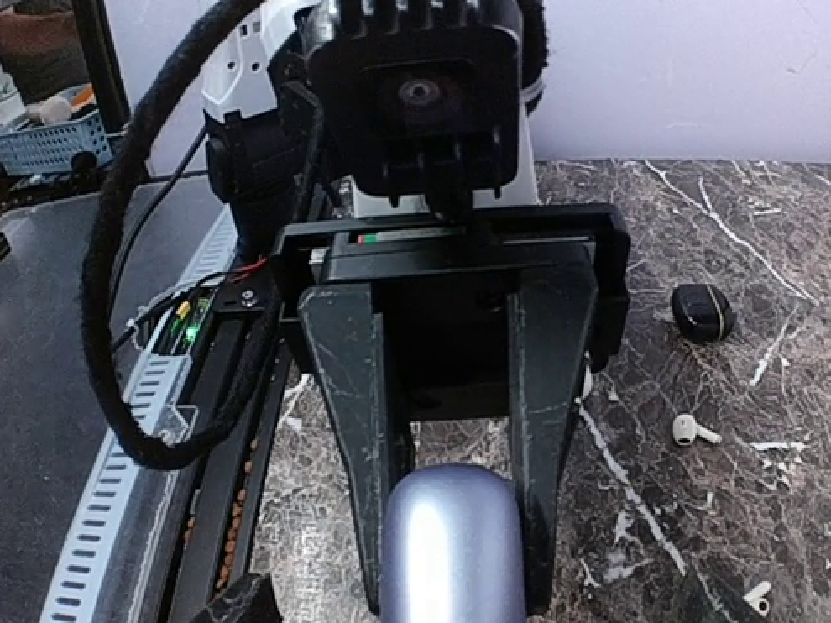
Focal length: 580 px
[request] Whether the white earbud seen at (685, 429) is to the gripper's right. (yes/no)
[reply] yes
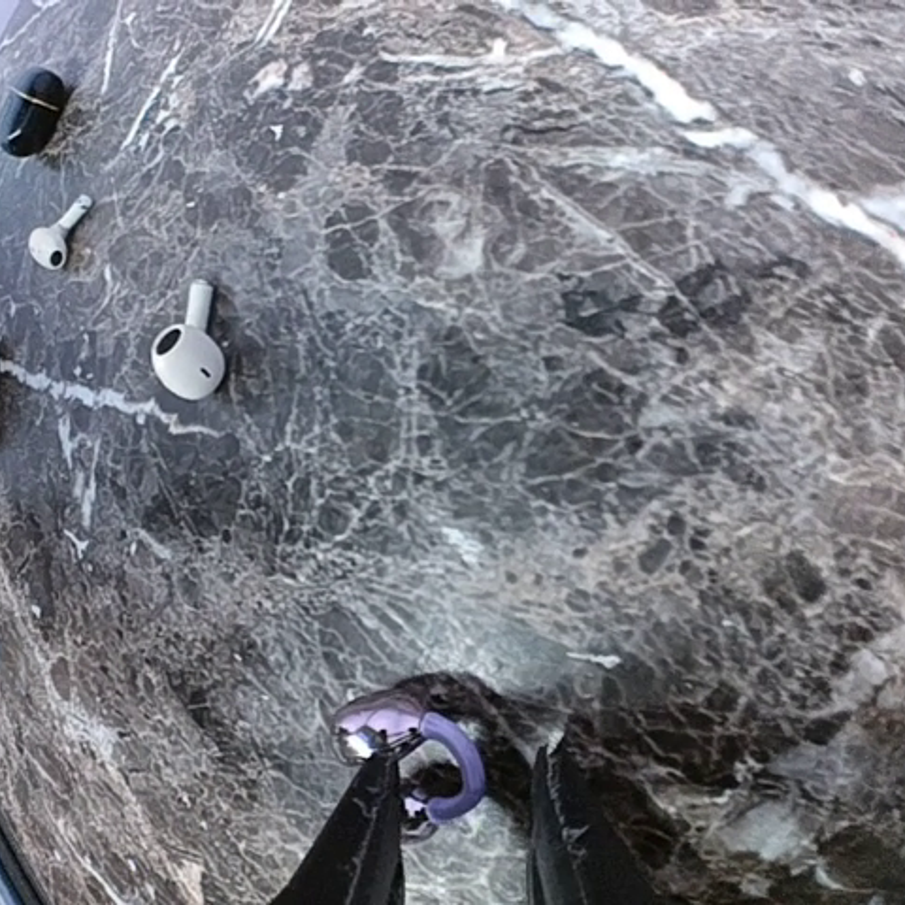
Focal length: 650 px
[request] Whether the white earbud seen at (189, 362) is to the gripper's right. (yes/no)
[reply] no
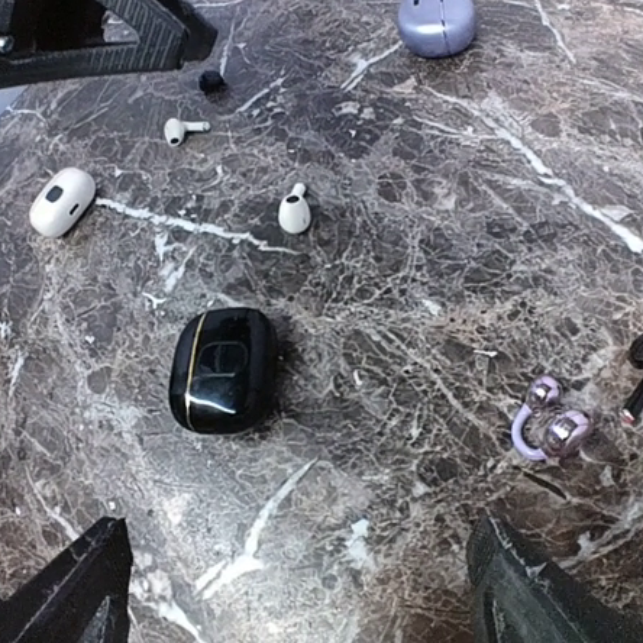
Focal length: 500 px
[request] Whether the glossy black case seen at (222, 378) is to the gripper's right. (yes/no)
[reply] no
